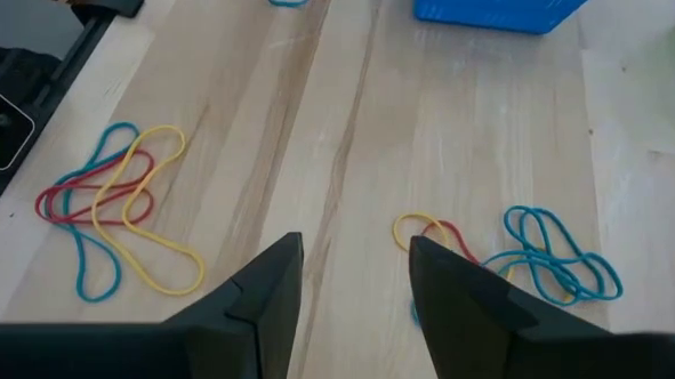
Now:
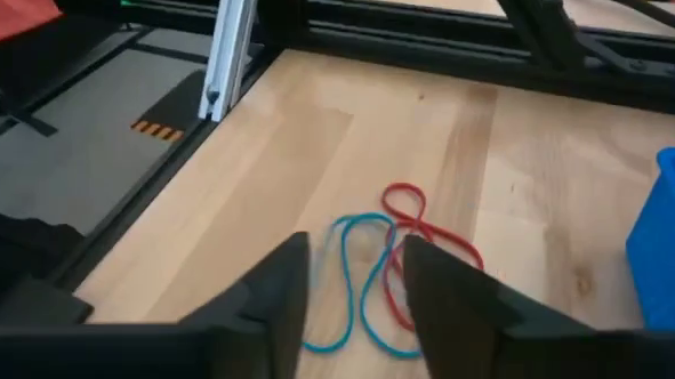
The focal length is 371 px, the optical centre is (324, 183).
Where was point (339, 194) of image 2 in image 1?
out of view
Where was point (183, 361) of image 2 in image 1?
on the gripper
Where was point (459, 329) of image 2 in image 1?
on the gripper
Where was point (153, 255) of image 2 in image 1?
out of view
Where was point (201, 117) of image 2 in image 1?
out of view
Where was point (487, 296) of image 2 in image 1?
on the gripper
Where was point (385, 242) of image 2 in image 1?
out of view
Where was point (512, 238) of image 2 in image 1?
out of view
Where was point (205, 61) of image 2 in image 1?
out of view
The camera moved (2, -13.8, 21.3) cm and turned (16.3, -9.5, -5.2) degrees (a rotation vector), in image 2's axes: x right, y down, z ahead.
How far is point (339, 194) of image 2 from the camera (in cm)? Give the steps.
Same point in image 1: out of view, so can't triangulate
Depth by eye ≈ 22.1 cm
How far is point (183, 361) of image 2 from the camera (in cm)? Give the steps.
Same point in image 1: it moves with the camera, so can't triangulate
Depth by eye ≈ 3.5 cm
